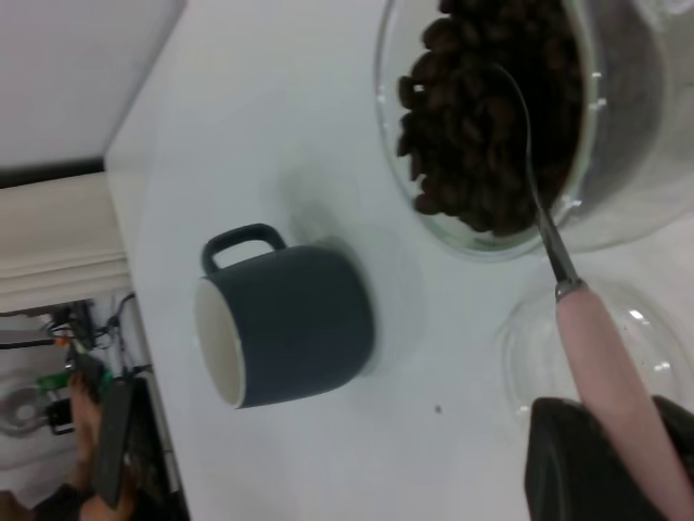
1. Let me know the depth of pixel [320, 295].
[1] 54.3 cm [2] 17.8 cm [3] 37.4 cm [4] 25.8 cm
3
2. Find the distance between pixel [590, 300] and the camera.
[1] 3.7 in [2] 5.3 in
2
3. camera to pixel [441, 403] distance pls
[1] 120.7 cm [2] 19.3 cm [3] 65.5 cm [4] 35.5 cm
4
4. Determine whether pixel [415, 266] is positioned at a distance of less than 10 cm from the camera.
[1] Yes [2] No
2
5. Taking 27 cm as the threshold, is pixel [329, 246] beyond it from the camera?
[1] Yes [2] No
1
